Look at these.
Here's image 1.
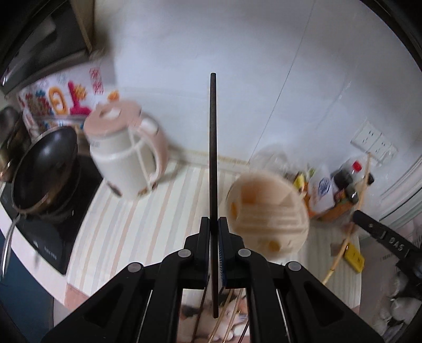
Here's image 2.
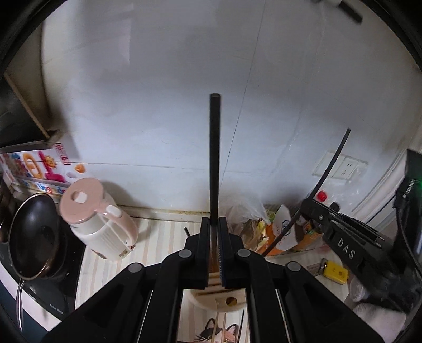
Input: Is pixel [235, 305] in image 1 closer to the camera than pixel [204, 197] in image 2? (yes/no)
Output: yes
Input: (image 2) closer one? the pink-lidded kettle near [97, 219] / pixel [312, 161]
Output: the pink-lidded kettle near [97, 219]
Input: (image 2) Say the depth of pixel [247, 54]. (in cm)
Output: 20.2 centimetres
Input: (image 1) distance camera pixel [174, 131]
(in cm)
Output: 40.1 centimetres
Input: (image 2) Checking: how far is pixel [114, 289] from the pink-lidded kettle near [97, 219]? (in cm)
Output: 29.7 centimetres
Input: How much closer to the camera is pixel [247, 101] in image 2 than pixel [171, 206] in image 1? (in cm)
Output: 14.4 centimetres
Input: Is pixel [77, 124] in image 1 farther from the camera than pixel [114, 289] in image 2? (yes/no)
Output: yes
